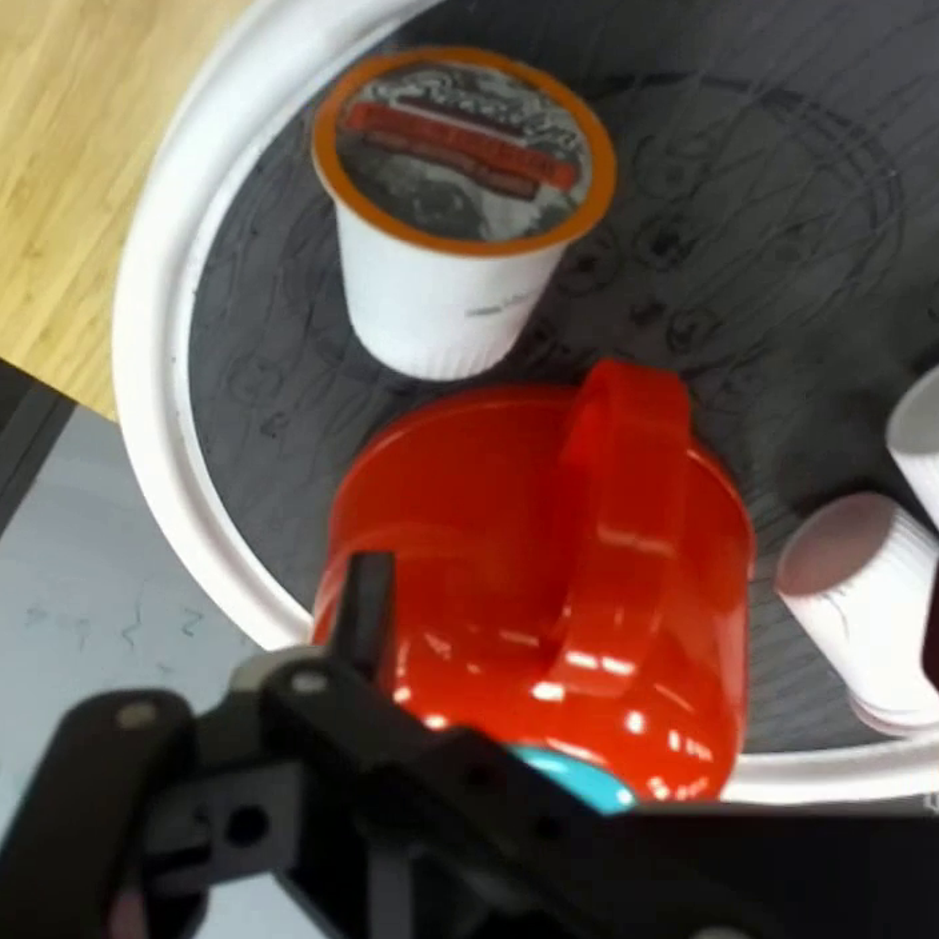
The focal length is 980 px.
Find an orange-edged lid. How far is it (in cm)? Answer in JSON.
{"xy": [464, 152], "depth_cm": 15.6}
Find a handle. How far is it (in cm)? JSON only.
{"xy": [624, 446], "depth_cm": 17.0}
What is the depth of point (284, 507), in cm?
26.8
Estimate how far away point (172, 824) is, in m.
0.103
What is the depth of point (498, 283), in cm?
15.7
